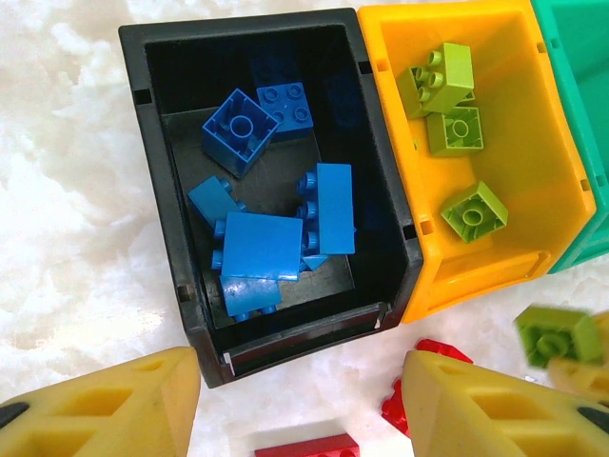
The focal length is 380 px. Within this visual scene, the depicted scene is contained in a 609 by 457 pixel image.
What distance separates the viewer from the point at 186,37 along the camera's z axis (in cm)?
17.5

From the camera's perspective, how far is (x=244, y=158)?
21.0 centimetres

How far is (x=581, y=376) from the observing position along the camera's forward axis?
0.179 metres

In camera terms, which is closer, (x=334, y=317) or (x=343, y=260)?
(x=334, y=317)

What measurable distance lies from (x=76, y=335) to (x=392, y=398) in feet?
0.674

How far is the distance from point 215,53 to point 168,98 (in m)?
0.048

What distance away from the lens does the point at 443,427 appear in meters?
0.069

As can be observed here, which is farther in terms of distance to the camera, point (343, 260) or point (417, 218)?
point (343, 260)

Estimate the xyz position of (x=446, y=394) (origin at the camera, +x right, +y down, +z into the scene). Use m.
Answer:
(0.027, 0.030, 0.068)

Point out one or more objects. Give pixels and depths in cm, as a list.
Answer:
- black bin (175, 236): 16.3 cm

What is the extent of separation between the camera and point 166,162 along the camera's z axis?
166 mm

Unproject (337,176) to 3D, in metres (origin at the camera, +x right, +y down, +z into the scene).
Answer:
(0.021, -0.029, 0.198)

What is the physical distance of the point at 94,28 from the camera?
0.792ft

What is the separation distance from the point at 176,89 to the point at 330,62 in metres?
0.091

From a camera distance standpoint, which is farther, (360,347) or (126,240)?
(360,347)

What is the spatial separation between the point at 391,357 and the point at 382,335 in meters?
0.017

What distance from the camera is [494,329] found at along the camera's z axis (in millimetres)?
287

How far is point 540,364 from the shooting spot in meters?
0.207
